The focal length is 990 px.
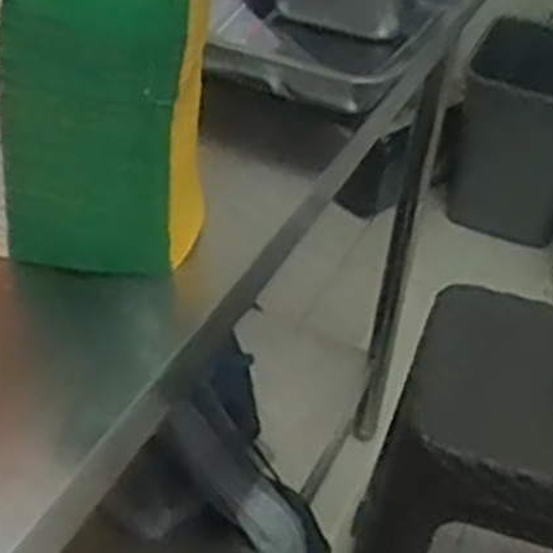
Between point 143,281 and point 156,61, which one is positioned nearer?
point 156,61

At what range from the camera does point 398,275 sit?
1.369m

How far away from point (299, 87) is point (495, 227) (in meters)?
1.374

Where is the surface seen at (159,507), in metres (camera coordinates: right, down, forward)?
(-0.142, 0.278, 1.217)

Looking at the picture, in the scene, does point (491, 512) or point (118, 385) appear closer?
point (118, 385)

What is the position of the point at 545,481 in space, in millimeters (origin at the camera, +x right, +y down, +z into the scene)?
(248, 188, 960)

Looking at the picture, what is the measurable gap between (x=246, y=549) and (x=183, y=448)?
0.142 meters

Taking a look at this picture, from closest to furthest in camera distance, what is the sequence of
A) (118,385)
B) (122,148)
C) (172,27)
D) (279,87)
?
(172,27), (122,148), (118,385), (279,87)

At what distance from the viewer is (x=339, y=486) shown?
164.7 centimetres

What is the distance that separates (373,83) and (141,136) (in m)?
0.286

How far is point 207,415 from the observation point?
1246 mm

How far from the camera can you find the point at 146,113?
0.558 m

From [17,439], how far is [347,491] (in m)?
1.031

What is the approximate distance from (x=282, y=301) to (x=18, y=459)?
945mm

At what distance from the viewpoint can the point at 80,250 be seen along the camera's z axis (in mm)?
618

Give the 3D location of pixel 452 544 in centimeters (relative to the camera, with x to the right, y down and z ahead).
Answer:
(27.5, 42.0, 162.7)

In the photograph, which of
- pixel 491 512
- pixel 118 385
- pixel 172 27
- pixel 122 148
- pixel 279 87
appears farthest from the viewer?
pixel 491 512

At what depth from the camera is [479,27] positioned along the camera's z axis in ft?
6.085

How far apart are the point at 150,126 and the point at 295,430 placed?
1.143 meters

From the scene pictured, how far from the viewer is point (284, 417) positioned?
1654mm

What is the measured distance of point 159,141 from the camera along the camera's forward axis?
22.45 inches

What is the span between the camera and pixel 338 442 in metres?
1.624

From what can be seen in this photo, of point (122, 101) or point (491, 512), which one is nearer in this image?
point (122, 101)
